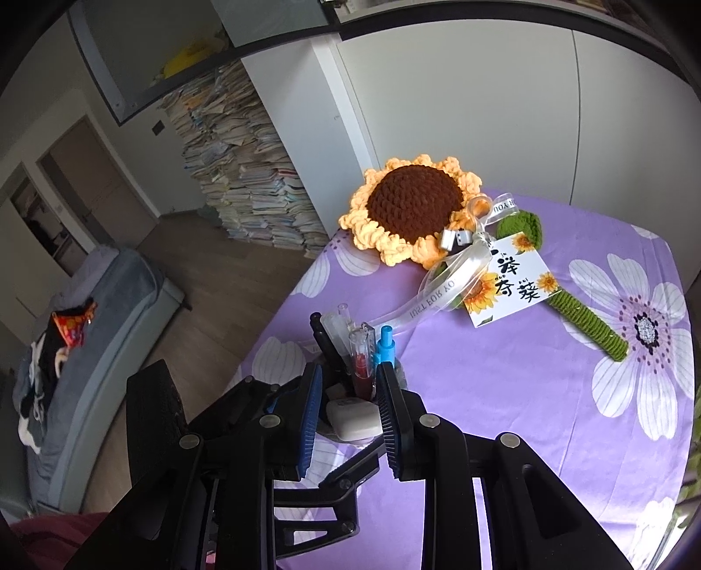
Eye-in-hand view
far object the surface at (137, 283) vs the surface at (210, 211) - The surface at (210, 211).
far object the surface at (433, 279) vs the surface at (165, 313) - The surface at (165, 313).
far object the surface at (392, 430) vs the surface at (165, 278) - The surface at (165, 278).
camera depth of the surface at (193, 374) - 105.4 cm.
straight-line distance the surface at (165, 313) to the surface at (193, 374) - 40.3 cm.
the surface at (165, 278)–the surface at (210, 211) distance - 68.9 cm.
